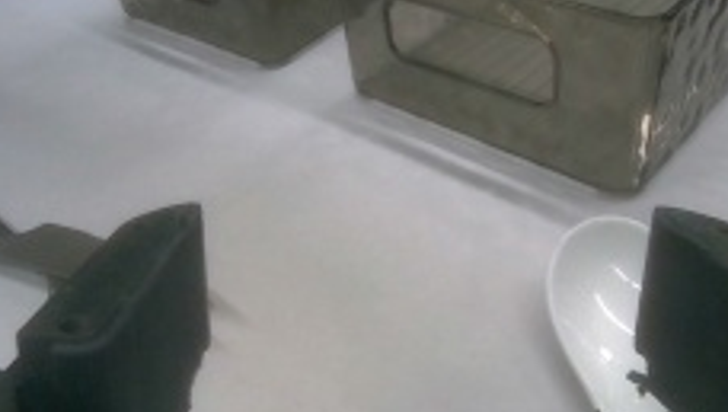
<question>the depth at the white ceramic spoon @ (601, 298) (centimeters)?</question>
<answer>22.2 centimeters</answer>
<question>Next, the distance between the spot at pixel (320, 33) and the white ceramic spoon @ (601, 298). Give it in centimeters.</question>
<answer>23.6 centimeters</answer>
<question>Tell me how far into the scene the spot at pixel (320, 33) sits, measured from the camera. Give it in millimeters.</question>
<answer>393 millimeters</answer>
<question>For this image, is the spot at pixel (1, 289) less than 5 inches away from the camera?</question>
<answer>no</answer>
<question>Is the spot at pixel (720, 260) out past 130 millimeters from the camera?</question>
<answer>no</answer>
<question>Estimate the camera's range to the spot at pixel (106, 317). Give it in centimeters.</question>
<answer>6.8 centimeters</answer>
